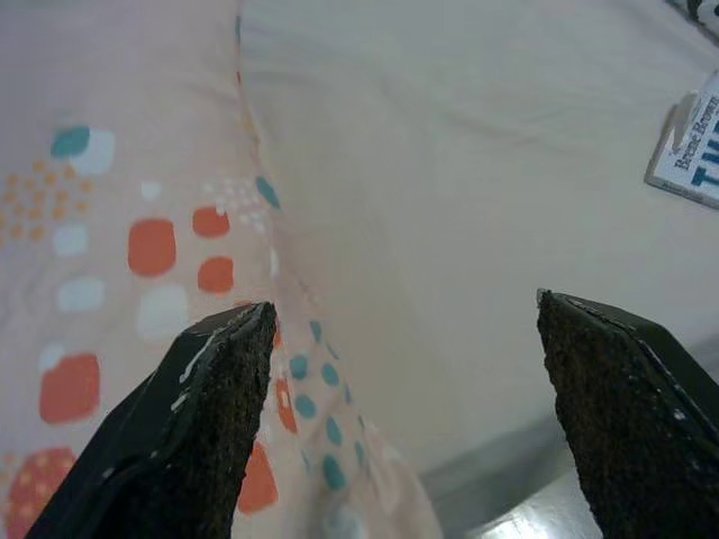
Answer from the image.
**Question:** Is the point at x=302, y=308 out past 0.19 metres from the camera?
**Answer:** Yes.

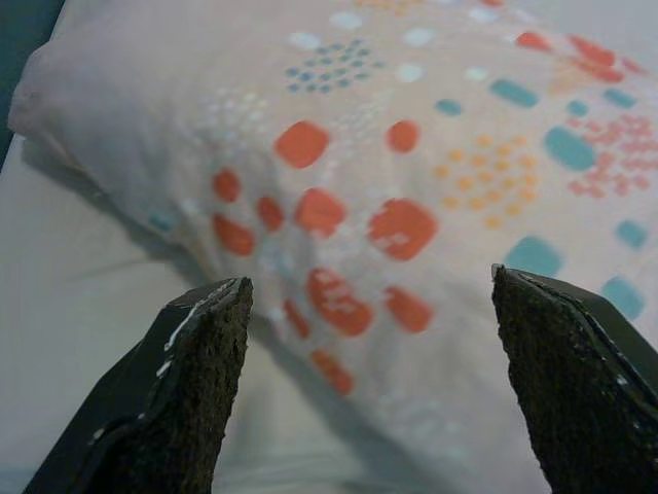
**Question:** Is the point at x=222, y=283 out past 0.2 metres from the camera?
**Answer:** No.

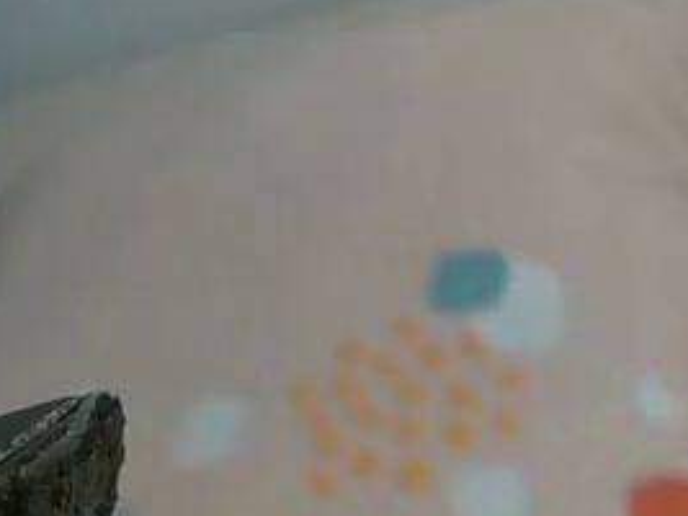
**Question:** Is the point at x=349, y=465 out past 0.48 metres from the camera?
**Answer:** No.

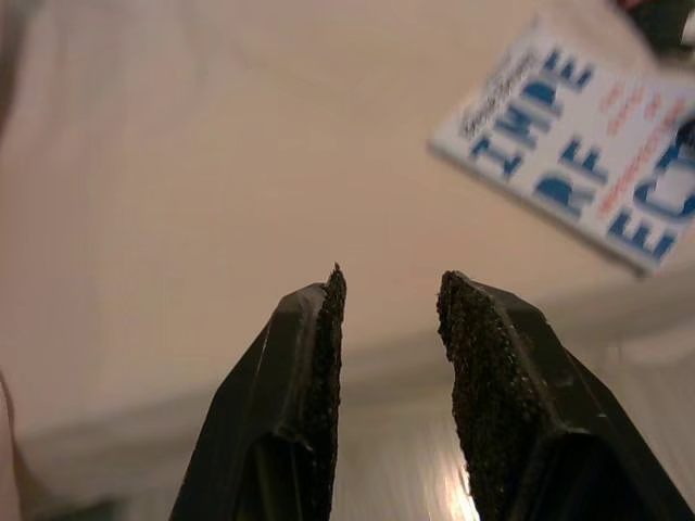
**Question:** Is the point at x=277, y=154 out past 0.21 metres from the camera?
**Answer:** Yes.

